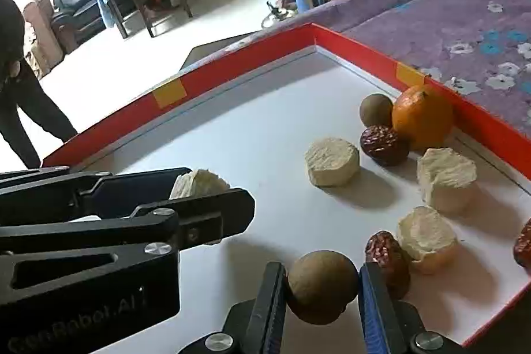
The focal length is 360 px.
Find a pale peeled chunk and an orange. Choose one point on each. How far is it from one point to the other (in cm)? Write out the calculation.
Pale peeled chunk: pixel (445, 173), depth ≈ 15.3 cm
Orange: pixel (422, 114), depth ≈ 17.1 cm
Difference in the image plane ≈ 3.1 cm
Depth difference = 17.1 − 15.3 = 1.8 cm
Total distance = √(difference in the image plane² + depth difference²) = √(3.1² + 1.8²) = 3.6 cm
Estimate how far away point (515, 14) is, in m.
0.283
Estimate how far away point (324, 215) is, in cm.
17.4
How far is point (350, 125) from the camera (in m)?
0.213
